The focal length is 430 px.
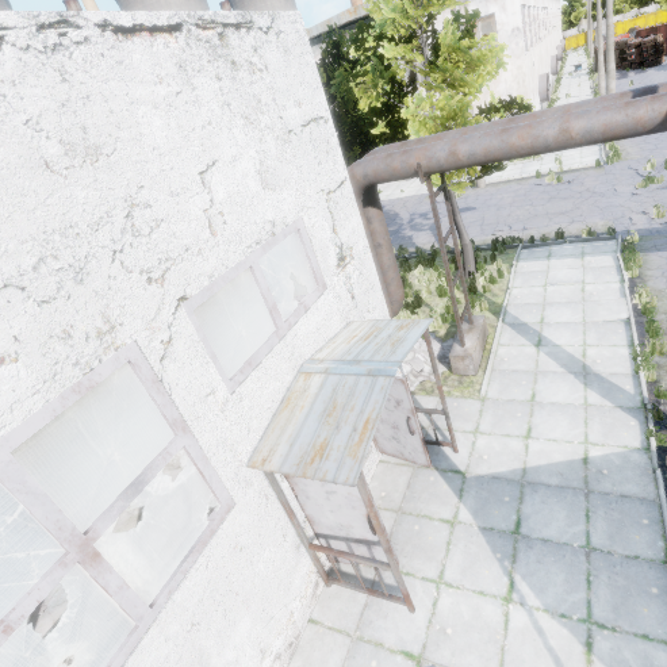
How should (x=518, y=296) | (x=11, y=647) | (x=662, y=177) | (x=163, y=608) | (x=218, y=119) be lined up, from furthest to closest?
(x=662, y=177) → (x=518, y=296) → (x=11, y=647) → (x=218, y=119) → (x=163, y=608)

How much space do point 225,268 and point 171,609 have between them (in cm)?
372

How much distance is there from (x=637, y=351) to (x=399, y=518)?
6217 millimetres

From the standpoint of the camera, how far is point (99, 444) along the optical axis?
12.7 metres

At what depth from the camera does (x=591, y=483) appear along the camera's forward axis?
7.10 meters

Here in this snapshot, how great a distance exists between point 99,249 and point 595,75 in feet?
186

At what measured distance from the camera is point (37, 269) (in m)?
3.72

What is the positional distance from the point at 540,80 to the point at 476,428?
32.0 meters

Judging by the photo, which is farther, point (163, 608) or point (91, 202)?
point (163, 608)

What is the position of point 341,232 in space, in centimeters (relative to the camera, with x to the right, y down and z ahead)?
(17, -188, 781)

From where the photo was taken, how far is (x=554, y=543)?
6572 mm

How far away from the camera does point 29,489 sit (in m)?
3.77

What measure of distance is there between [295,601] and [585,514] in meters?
4.60

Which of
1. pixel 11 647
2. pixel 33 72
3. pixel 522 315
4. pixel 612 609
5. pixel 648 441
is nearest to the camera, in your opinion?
pixel 33 72

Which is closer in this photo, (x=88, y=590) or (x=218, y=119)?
(x=218, y=119)

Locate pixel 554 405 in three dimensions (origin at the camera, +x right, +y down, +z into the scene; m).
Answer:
(4.55, 1.45, 8.70)

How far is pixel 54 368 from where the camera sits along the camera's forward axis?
12.7 feet

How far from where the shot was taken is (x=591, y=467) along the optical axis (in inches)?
288

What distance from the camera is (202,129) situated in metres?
5.09

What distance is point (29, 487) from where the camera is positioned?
12.4 ft

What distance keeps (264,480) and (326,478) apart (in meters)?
1.33

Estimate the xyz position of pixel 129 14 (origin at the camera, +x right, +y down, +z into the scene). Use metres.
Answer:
(-2.04, -3.22, 4.30)

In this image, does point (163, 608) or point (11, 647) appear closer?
point (163, 608)
